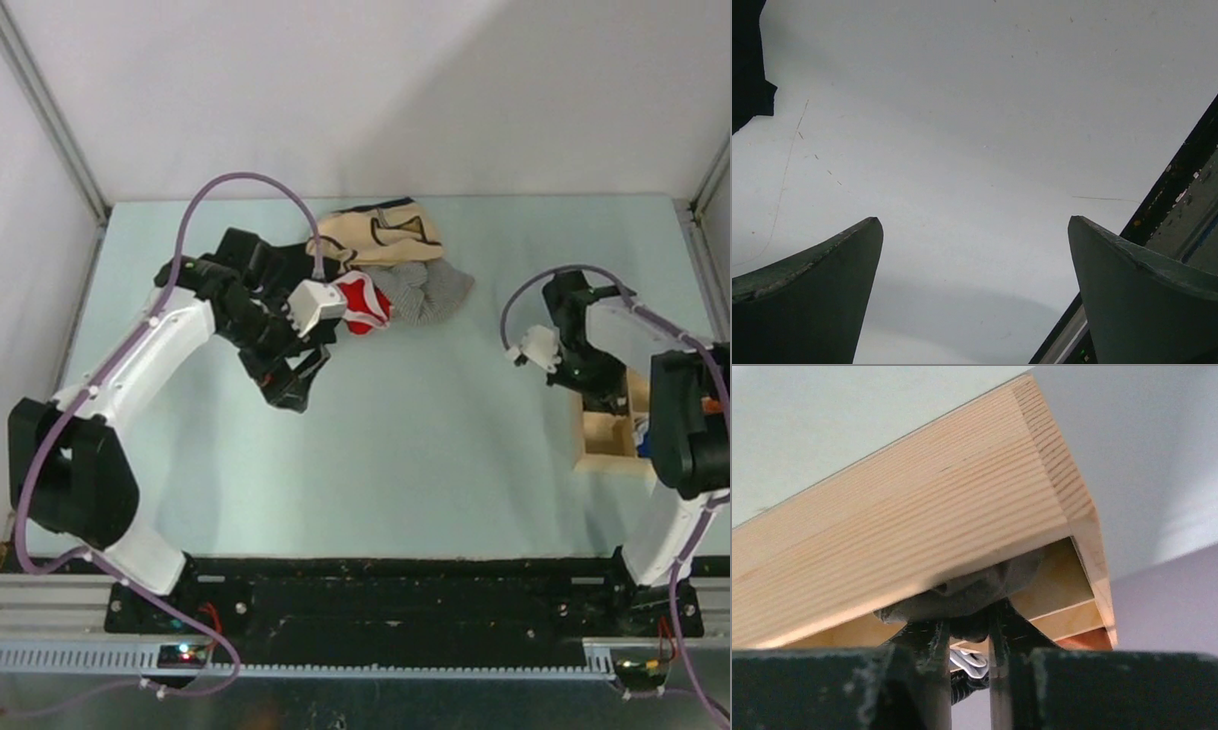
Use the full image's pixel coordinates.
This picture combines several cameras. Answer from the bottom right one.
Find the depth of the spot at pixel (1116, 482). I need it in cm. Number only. 14.7
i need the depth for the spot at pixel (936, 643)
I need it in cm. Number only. 7.7
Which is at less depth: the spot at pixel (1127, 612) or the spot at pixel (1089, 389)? spot at pixel (1089, 389)
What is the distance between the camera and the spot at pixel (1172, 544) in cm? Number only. 24.0
